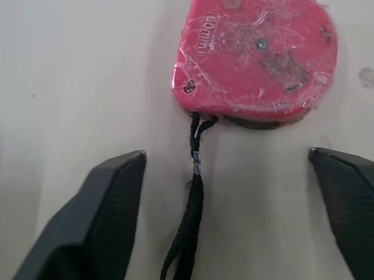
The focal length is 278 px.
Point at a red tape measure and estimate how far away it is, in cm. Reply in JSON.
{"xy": [256, 55], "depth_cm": 10.3}
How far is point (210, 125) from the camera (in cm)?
10.9
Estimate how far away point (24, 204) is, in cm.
10.1
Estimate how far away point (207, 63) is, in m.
0.103
